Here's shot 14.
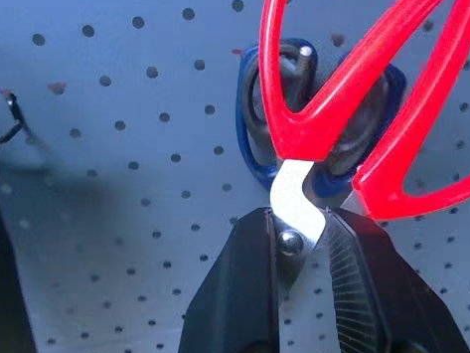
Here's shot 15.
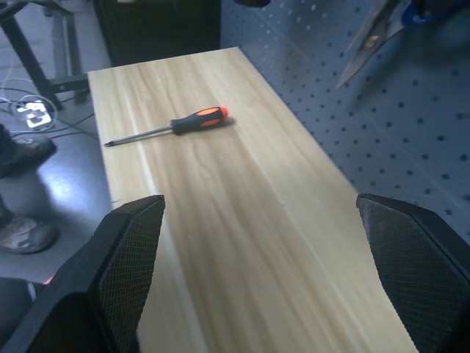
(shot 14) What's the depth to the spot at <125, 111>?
About 21.7 cm.
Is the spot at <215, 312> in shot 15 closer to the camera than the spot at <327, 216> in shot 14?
No.
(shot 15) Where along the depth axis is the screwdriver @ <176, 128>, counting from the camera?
About 43.7 cm.
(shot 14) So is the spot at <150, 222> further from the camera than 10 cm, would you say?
Yes.
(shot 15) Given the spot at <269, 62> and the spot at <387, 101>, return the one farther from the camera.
The spot at <269, 62>.
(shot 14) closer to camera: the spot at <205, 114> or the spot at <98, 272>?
The spot at <205, 114>.
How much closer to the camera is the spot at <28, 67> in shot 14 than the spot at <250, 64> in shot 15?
38.9 cm.
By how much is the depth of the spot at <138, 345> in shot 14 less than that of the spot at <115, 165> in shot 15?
7.8 cm.
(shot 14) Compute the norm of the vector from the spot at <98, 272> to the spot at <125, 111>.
About 12.2 cm.
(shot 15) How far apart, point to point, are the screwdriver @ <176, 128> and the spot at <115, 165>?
About 10.5 cm.
